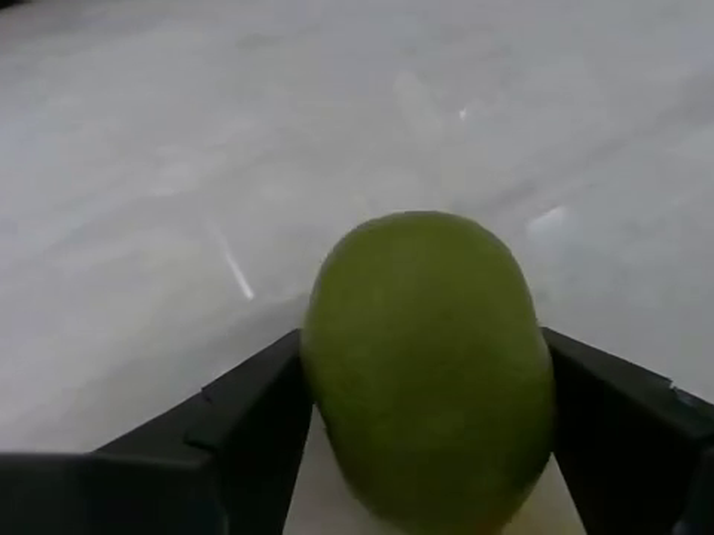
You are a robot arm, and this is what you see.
[request] Guess how far pixel x=545, y=367 is from the lens.
[reply] 3.3 in.
[request] Which one is more in the foreground, pixel x=383, y=67 or pixel x=60, y=439?
[reply] Pixel x=60, y=439.
[request] What distance is pixel x=69, y=263 from the camera at?
[reply] 4.3 in.
[request] how far between pixel x=15, y=302 and pixel x=269, y=489
[reply] 2.8 in.
[request] the depth at pixel x=269, y=489?
[reply] 3.2 in.
[request] Could you work out the distance between pixel x=60, y=439 and pixel x=69, y=263?
[reply] 1.5 in.
